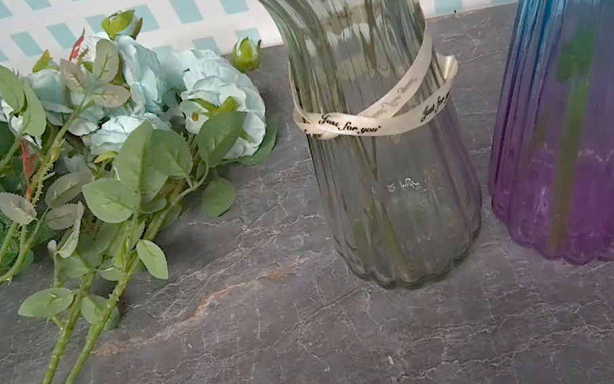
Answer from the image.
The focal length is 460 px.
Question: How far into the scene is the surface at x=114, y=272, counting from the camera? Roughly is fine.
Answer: Estimated at 37 centimetres.

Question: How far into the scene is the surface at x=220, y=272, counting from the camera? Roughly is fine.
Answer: Estimated at 37 centimetres.

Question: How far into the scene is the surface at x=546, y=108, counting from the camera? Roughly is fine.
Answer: Estimated at 22 centimetres.

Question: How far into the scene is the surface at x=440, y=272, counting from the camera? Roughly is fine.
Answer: Estimated at 29 centimetres.

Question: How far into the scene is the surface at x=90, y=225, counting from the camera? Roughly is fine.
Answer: Estimated at 38 centimetres.

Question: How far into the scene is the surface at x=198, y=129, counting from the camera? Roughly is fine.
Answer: Estimated at 42 centimetres.

